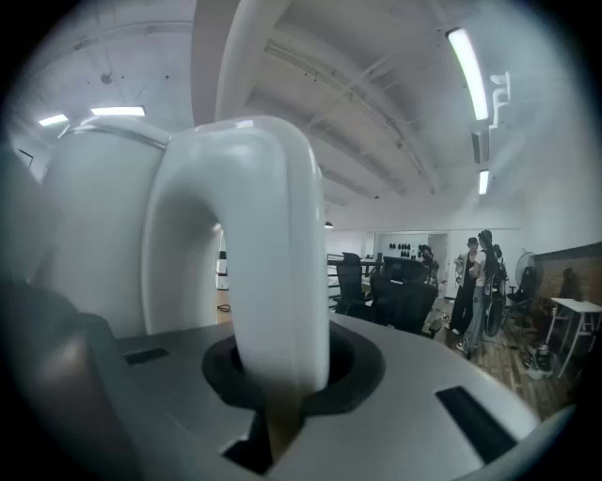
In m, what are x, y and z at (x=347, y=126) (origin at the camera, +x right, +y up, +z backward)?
(0.945, 2.280, -2.386)

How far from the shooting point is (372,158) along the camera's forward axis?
3.270m

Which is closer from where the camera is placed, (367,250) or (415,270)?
(415,270)

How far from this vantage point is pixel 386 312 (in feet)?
3.276

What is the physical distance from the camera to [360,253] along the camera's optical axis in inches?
211.72

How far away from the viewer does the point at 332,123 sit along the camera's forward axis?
2385mm

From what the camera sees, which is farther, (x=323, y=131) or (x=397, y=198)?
(x=397, y=198)

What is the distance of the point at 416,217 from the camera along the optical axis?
4.237 m

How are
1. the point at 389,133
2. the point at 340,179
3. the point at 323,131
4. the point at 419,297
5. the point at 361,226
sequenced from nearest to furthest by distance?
the point at 419,297, the point at 389,133, the point at 323,131, the point at 340,179, the point at 361,226

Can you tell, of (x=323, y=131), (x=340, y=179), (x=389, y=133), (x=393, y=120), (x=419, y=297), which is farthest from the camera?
(x=340, y=179)

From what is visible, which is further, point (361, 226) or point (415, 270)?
point (361, 226)

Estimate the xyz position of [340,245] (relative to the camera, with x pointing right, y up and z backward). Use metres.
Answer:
(1.633, -0.351, -5.853)

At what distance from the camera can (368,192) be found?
17.769 ft

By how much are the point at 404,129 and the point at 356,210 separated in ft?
13.374

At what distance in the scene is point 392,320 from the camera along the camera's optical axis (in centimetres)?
94.5

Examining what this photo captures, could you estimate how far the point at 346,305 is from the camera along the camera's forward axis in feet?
4.923

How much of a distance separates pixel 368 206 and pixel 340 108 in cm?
428.2

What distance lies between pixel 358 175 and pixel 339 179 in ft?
2.356

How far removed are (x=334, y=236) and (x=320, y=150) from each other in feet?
11.879

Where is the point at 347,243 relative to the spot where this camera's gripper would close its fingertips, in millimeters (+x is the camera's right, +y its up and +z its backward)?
(1921, -214, -5596)

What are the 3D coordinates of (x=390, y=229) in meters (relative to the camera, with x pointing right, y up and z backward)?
(3.427, 0.295, -4.899)

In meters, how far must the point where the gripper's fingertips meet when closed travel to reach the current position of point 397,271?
1.018

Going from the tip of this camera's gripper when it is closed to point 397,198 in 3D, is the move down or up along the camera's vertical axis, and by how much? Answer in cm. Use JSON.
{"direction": "up", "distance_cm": 156.3}

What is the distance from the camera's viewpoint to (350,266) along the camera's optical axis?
1.864 meters

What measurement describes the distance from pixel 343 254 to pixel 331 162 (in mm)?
3181

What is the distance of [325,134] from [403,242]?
15.375ft
